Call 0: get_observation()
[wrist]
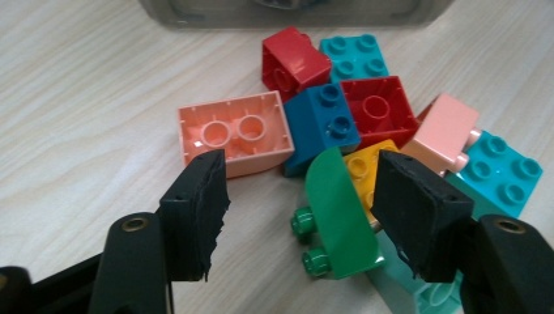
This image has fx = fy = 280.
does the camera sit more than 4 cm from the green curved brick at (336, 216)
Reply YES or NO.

YES

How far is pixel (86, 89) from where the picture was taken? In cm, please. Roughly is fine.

16

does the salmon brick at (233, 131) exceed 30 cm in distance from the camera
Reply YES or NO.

NO

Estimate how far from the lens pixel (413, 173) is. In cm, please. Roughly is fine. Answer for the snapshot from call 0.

8

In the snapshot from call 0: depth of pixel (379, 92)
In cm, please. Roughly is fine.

15

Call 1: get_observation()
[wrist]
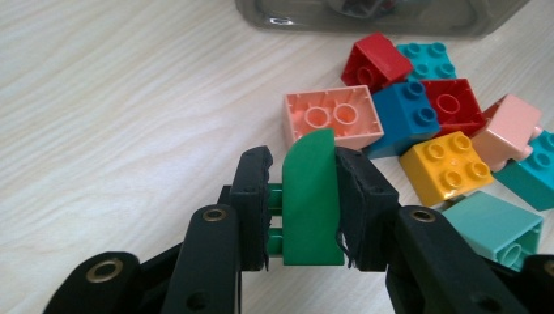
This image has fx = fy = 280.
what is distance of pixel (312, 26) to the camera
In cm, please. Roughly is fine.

20

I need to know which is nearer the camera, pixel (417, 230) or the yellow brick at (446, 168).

pixel (417, 230)

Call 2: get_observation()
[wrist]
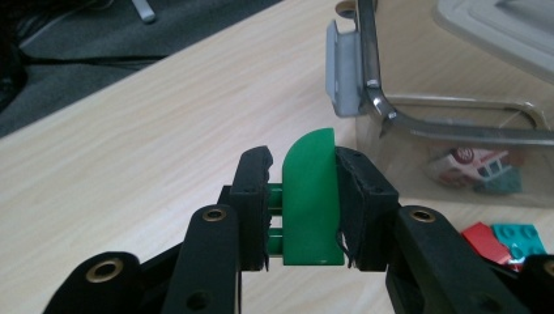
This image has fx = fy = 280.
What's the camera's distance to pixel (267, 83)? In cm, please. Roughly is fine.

35

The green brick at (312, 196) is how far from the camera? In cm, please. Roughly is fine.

10

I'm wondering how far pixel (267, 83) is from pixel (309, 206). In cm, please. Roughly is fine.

28

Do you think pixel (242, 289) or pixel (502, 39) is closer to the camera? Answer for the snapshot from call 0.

pixel (242, 289)

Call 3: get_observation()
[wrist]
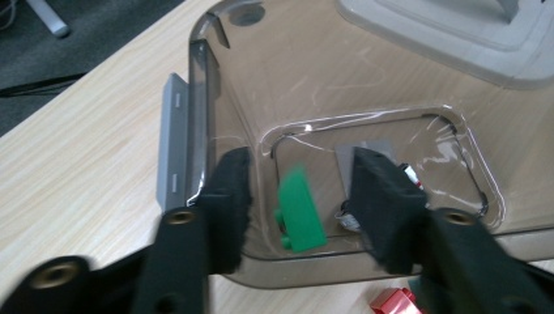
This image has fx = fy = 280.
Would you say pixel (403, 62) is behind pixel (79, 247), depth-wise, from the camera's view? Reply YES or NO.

YES

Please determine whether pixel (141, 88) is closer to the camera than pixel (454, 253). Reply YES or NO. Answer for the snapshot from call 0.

NO

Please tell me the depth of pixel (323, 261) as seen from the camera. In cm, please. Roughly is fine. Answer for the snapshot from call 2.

9

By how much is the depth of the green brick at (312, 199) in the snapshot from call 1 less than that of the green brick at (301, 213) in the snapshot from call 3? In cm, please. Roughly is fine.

14

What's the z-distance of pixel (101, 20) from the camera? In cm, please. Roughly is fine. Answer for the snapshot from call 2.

154

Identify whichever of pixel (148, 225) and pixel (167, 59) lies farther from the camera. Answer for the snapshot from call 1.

pixel (167, 59)

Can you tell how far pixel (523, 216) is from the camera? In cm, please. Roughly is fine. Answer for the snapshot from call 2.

25

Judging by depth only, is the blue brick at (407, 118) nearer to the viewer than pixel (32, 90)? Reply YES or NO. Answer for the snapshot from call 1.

YES

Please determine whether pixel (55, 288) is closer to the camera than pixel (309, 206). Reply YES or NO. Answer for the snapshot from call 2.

NO

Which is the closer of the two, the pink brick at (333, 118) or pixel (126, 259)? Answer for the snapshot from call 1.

pixel (126, 259)

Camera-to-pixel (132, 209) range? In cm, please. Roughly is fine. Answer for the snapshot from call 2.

28

